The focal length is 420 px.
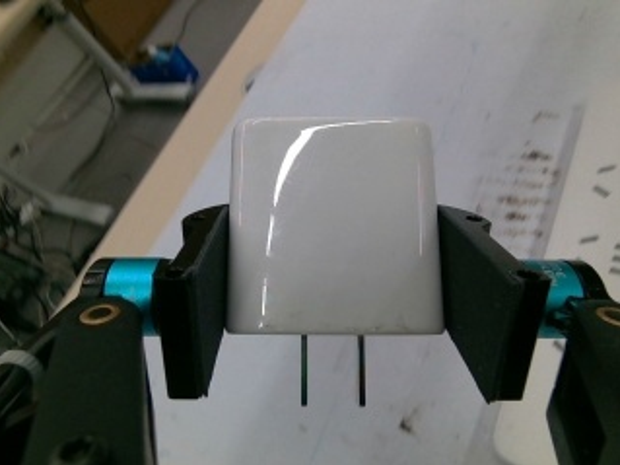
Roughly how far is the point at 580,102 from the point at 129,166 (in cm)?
148.4

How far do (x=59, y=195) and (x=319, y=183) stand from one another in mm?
1613

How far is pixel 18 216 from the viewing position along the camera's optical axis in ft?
4.874

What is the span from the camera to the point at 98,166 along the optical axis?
1.574 m

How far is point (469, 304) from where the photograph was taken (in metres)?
0.081

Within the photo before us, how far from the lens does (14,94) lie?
1.352 meters

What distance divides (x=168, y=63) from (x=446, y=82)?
55.73 inches

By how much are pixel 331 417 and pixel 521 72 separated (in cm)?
26.7

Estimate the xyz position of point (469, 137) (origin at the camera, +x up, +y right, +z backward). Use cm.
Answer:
(6.6, 11.0, -29.5)

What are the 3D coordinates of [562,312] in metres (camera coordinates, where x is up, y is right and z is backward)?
(-0.014, 0.044, -0.075)

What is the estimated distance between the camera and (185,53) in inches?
66.57

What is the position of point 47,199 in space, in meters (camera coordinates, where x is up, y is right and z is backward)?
(0.114, -0.905, -1.412)

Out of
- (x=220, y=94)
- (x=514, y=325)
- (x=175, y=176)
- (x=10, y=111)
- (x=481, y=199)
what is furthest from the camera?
(x=10, y=111)

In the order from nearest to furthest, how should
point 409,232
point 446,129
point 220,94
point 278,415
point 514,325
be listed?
1. point 514,325
2. point 409,232
3. point 278,415
4. point 446,129
5. point 220,94

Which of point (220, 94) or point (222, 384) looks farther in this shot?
point (220, 94)

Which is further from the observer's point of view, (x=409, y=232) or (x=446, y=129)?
(x=446, y=129)

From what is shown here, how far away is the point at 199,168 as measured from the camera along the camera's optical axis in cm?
40.6

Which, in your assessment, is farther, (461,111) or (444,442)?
(461,111)

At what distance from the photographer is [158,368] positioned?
0.969 feet

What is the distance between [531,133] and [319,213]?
24.7cm

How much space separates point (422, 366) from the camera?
0.233 metres

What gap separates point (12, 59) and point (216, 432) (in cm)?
157.1

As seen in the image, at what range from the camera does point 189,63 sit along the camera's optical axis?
1.553 metres
